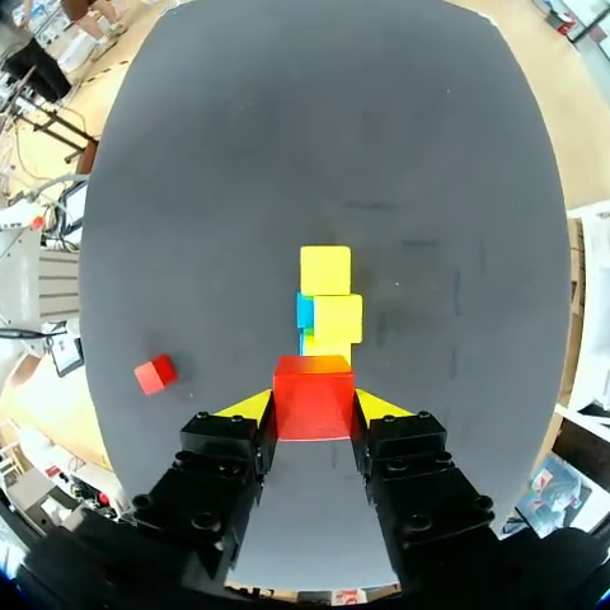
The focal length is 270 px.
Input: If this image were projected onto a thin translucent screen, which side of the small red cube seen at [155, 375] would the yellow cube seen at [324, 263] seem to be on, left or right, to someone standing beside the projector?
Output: right
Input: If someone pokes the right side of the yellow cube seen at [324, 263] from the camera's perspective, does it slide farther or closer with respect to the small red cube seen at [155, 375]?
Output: closer
